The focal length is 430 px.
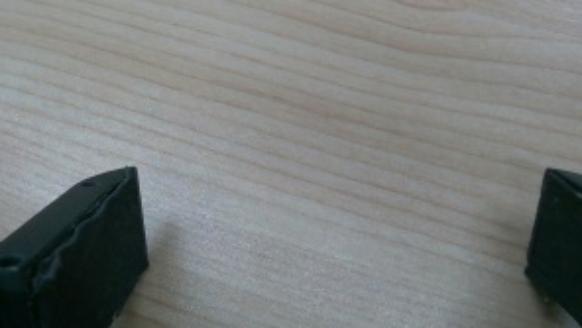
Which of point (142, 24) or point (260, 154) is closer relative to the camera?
point (260, 154)

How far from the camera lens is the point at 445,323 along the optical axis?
0.09 metres

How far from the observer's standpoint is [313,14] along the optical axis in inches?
5.21

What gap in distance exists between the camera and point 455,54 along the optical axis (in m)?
0.12

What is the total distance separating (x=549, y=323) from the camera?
3.60 inches

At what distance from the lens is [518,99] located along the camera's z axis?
0.12 meters

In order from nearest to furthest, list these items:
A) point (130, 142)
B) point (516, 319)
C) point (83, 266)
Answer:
1. point (83, 266)
2. point (516, 319)
3. point (130, 142)

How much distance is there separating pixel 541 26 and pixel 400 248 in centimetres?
8.5

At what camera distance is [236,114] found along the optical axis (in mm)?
117

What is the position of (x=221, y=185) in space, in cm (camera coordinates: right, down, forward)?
(-1.7, 0.5, 10.7)

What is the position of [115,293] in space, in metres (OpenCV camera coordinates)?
(-0.031, 0.023, 0.077)

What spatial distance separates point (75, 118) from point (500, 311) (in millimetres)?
116

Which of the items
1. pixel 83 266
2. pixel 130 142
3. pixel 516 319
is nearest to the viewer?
pixel 83 266

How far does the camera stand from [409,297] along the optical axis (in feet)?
0.31

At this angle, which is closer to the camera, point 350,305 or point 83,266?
point 83,266

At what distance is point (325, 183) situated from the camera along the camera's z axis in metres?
0.11

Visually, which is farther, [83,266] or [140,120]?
[140,120]

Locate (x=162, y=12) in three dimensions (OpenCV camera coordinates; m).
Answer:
(-0.040, -0.048, 0.134)

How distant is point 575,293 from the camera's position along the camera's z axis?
7.4 cm

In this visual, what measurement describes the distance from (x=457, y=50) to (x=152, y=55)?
0.09m

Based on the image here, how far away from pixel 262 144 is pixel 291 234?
2.6cm

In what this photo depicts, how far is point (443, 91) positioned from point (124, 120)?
0.289 ft
